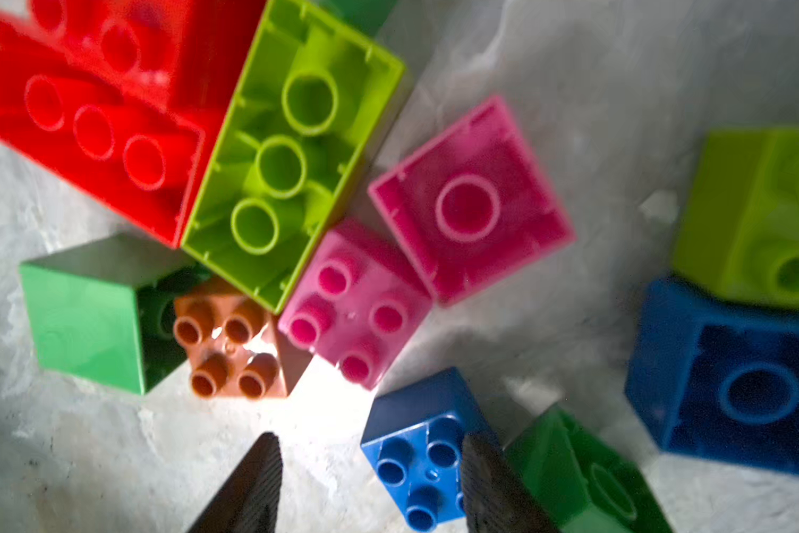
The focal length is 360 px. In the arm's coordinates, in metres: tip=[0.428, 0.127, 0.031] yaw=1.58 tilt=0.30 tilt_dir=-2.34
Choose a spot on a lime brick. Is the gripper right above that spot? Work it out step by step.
Lime brick: pixel (769, 246)
Where the gripper would land: (374, 418)
Offset right in the image ≈ 0.079 m
Offset up in the image ≈ 0.057 m
Image right, in the arm's axes = (cos(yaw), sin(yaw)) = (cos(1.58), sin(1.58)) = (-0.009, 1.000)
Image up, in the arm's axes = (-sin(yaw), cos(yaw)) = (-1.000, -0.009)
Move = offset right × image right + offset up × image up = 0.079 × (-0.009, 1.000) + 0.057 × (-1.000, -0.009) = (-0.058, 0.078) m
Goal = tip + move = (0.428, 0.127) + (-0.058, 0.078) = (0.370, 0.205) m
Length of the move = √((-0.058)² + 0.078²) = 0.097 m
Lined up (within 0.02 m)? 0.097 ≥ 0.02, so no
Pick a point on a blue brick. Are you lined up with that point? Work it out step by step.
Blue brick: pixel (744, 383)
Where the gripper would land: (374, 418)
Offset right in the image ≈ 0.085 m
Offset up in the image ≈ 0.026 m
Image right, in the arm's axes = (cos(yaw), sin(yaw)) = (cos(1.58), sin(1.58)) = (-0.009, 1.000)
Image up, in the arm's axes = (-sin(yaw), cos(yaw)) = (-1.000, -0.009)
Move = offset right × image right + offset up × image up = 0.085 × (-0.009, 1.000) + 0.026 × (-1.000, -0.009) = (-0.027, 0.085) m
Goal = tip + move = (0.428, 0.127) + (-0.027, 0.085) = (0.401, 0.212) m
Length of the move = √((-0.027)² + 0.085²) = 0.089 m
Lined up (within 0.02 m)? 0.089 ≥ 0.02, so no
